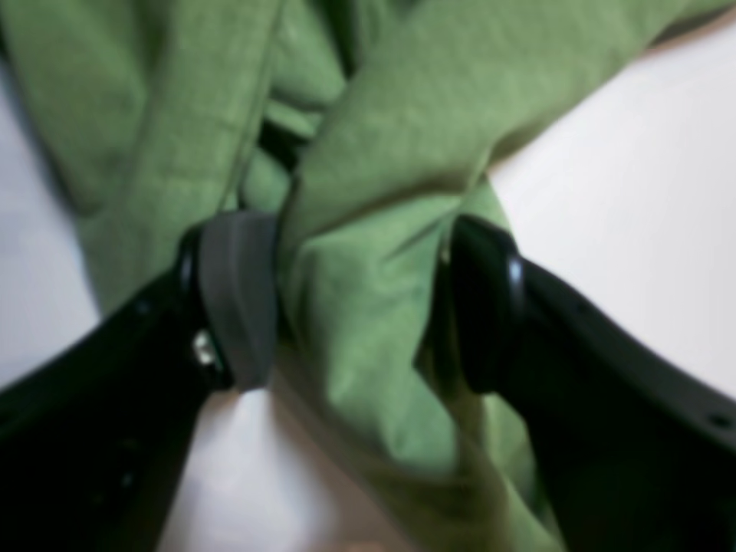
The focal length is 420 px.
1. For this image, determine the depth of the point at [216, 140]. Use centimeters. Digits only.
10.7
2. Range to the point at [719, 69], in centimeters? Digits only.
15.0
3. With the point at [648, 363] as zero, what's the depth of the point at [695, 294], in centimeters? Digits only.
8.6
